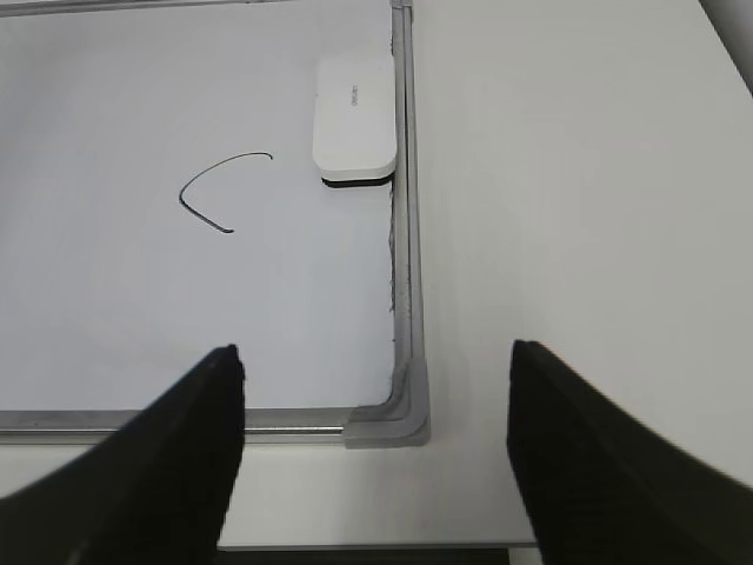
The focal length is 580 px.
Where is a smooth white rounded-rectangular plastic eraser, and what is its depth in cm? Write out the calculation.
Location: (354, 112)
Edge pixels: (314, 116), (394, 116)
Span in the image = 394 - 314 = 80 px
Real span ≈ 6.3 cm
Distance = focal length × real span / span in the image = 580 × 6.3 / 80 = 45.7 cm
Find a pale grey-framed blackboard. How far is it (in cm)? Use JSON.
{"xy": [406, 271], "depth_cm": 38.1}
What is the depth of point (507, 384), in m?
0.342
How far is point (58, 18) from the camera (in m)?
0.584
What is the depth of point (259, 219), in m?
0.417
